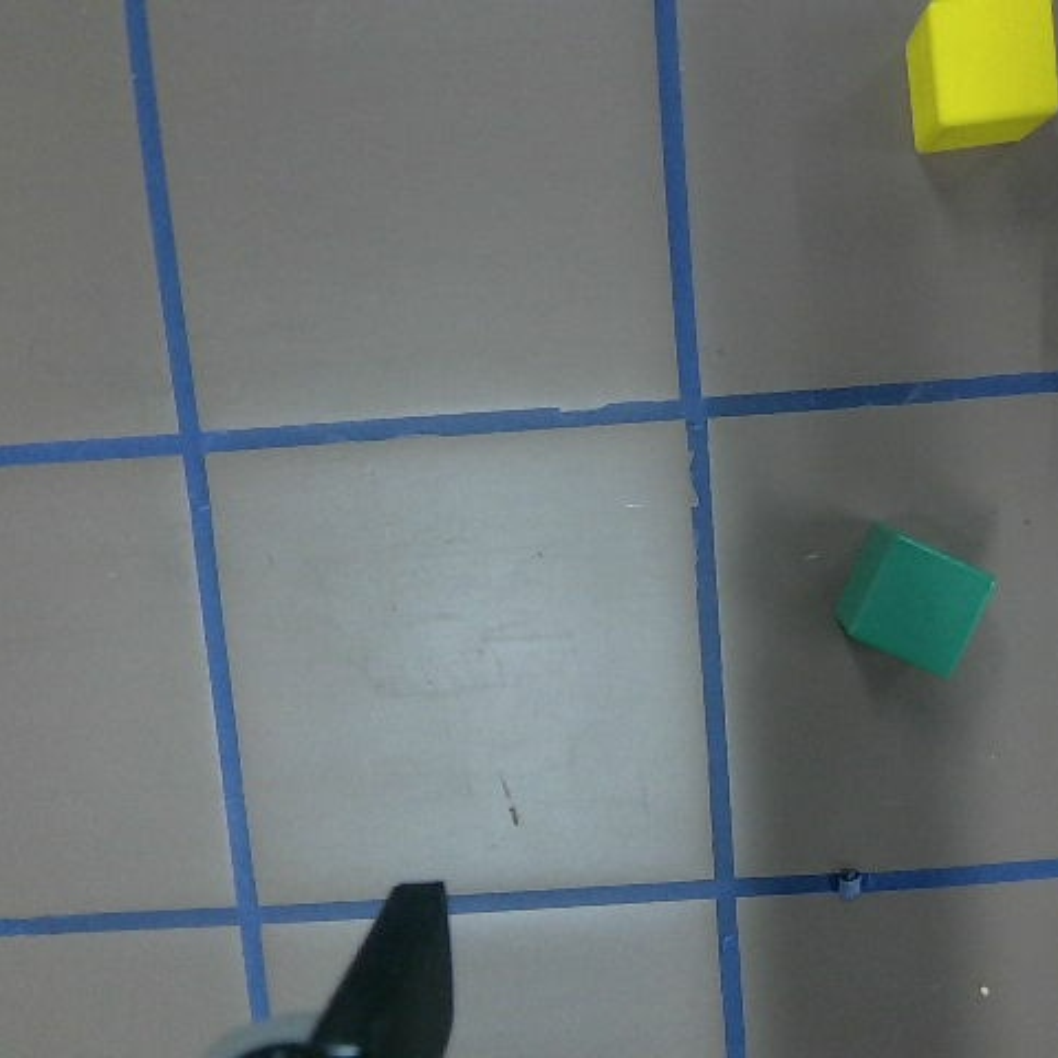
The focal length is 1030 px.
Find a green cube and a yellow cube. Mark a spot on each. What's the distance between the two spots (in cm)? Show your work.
Green cube: at (915, 605), depth ≈ 44.3 cm
Yellow cube: at (984, 67), depth ≈ 41.0 cm
Offset across the image ≈ 21.7 cm
Depth offset = 44.3 − 41.0 = 3.3 cm
Distance = √(offset across the image² + depth offset²) = √(21.7² + 3.3²) = 21.9 cm
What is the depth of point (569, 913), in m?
0.518
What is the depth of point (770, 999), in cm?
52.9
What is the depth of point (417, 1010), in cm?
11.9
